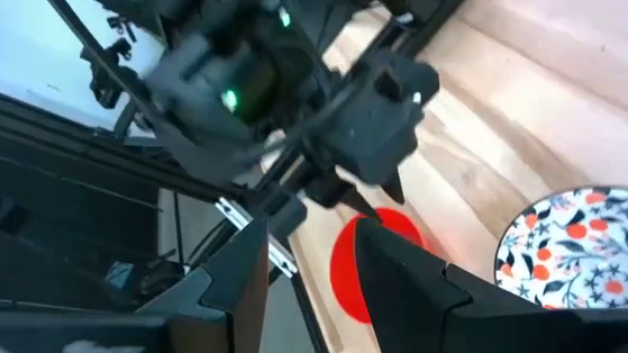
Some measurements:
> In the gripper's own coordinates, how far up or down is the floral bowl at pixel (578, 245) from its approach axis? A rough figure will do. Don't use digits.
Down: three inches.
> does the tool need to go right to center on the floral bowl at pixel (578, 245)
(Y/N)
Y.
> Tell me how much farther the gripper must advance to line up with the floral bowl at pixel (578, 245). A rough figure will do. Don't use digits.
Five inches.
